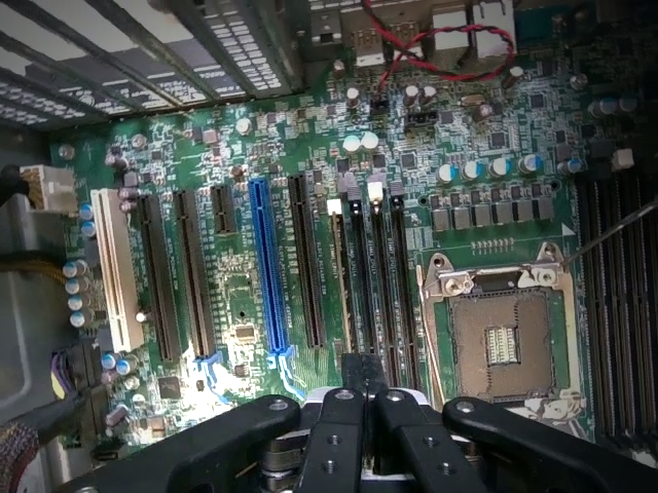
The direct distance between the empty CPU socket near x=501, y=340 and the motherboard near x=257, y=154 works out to 16.0 centimeters.
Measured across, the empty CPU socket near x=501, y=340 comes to 4.7 centimeters.
